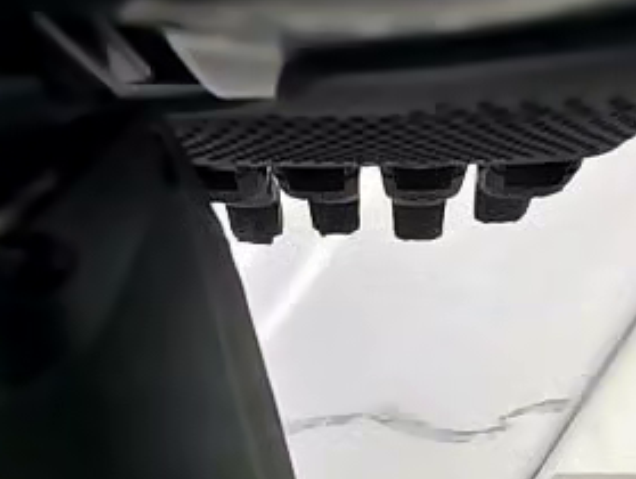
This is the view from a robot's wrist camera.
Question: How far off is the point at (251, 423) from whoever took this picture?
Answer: Maybe 0.067 meters.

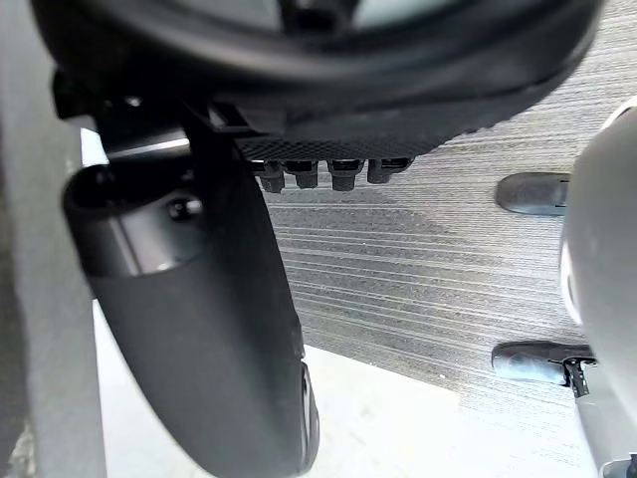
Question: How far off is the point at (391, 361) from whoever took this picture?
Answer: Maybe 0.654 meters.

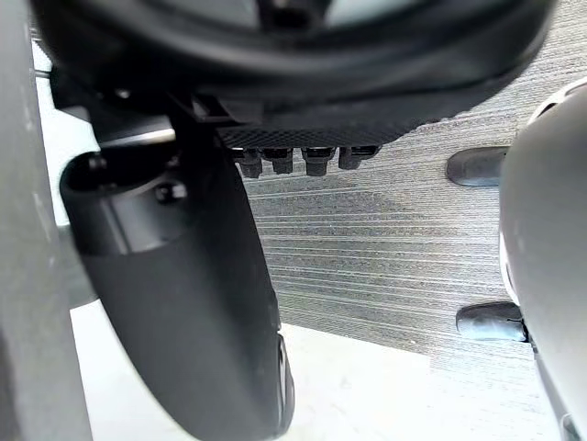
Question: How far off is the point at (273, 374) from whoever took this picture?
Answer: Maybe 0.072 meters.

